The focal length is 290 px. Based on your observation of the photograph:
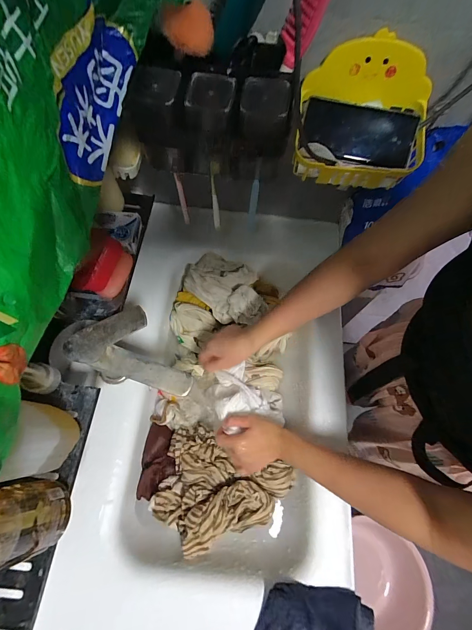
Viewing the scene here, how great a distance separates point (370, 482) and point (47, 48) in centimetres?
53.2

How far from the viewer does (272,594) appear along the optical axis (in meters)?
0.422

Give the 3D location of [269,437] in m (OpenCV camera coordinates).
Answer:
(0.054, 0.195, 0.461)

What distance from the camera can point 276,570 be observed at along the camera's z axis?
1.513ft

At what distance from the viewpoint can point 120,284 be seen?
0.446 metres

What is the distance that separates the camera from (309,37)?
375mm

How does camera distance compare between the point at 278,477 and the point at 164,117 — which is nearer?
the point at 164,117

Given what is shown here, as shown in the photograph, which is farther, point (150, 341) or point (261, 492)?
point (150, 341)

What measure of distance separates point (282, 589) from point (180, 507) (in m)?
0.193

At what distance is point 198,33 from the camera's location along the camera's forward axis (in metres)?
0.338

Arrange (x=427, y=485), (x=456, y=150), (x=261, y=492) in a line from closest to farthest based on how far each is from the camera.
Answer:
1. (x=456, y=150)
2. (x=427, y=485)
3. (x=261, y=492)

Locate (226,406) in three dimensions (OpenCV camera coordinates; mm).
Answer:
(-17, 163, 519)

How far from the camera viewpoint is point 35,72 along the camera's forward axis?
0.605 feet

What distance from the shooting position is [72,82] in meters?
0.223

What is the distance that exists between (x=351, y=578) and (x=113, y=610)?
368 millimetres

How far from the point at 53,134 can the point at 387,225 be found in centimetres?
36.0

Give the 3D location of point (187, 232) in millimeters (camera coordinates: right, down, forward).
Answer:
(-115, -196, 685)

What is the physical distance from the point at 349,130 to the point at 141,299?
50.1 cm

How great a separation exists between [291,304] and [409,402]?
235 mm

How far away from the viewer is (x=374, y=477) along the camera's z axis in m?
0.381

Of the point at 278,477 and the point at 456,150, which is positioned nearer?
the point at 456,150

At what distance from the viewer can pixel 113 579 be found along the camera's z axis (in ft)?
1.581

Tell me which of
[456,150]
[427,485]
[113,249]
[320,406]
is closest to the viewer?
[456,150]
